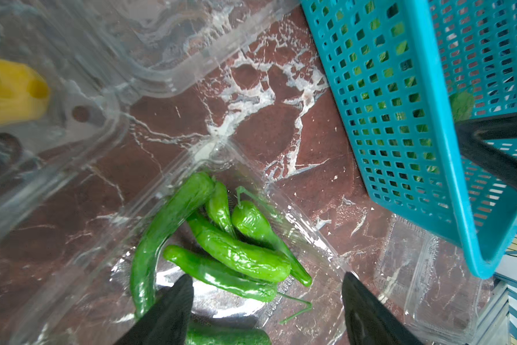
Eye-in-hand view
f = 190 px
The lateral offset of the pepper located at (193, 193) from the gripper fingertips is 1.9 inches left.
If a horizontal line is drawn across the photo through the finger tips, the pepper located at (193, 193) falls above it.
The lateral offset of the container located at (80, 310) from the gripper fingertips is 4.8 inches left.
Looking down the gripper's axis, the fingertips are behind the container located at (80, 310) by 0.5 inches.
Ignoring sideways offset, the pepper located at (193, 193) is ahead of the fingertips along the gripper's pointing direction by 1.9 inches.
